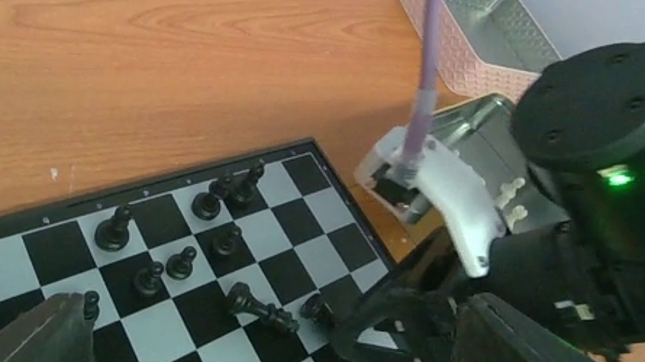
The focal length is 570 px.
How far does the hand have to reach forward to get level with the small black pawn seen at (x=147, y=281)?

17.7 centimeters.

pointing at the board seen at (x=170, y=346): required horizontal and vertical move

5.5 centimeters to the left / 16.3 centimeters down.

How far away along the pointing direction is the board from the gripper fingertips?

15.3 centimeters.

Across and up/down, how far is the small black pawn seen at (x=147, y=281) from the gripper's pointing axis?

7.0 centimeters to the left / 14.0 centimeters down.

